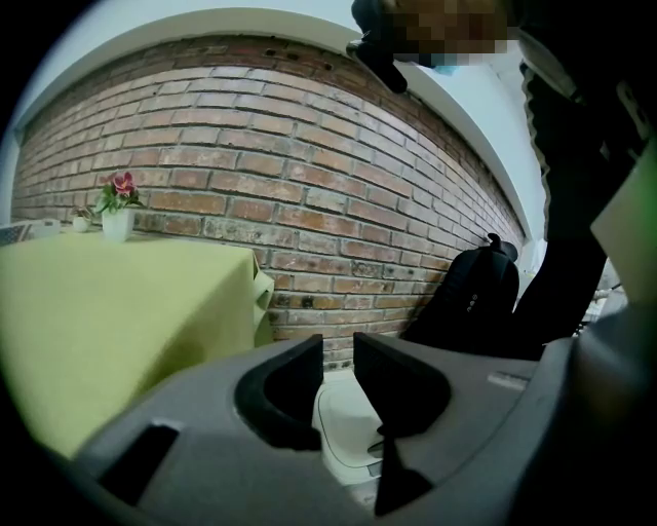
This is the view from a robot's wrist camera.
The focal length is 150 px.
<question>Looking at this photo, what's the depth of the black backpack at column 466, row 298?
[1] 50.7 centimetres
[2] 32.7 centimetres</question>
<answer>[1]</answer>
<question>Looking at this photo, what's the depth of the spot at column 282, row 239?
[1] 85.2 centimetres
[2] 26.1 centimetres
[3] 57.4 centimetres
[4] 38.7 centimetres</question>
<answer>[4]</answer>
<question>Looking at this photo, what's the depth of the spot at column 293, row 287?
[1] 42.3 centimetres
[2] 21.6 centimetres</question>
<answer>[1]</answer>
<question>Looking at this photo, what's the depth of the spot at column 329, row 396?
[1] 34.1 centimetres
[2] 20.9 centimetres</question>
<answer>[1]</answer>
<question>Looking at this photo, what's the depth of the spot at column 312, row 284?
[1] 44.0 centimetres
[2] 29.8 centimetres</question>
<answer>[1]</answer>
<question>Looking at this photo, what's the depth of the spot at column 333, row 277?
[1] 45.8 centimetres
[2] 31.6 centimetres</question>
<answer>[1]</answer>
